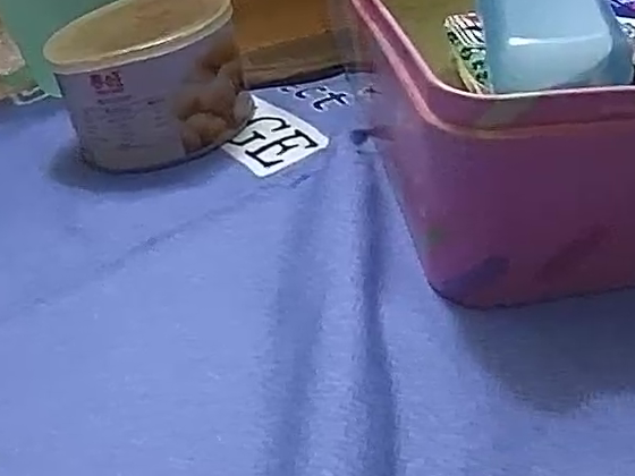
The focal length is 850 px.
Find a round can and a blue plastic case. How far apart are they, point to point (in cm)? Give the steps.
Round can: at (152, 77), depth ≈ 33.0 cm
Blue plastic case: at (543, 9), depth ≈ 27.0 cm
Offset in the image plane ≈ 14.3 cm
Depth offset = 33.0 − 27.0 = 6.0 cm
Total distance = √(offset in the image plane² + depth offset²) = √(14.3² + 6.0²) = 15.5 cm
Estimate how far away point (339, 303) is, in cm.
25.4
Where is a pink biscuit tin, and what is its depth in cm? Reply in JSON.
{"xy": [572, 196], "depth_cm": 21.7}
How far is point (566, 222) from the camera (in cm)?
22.3
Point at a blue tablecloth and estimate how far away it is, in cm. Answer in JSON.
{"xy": [197, 366], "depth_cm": 25.2}
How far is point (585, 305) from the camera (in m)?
0.238
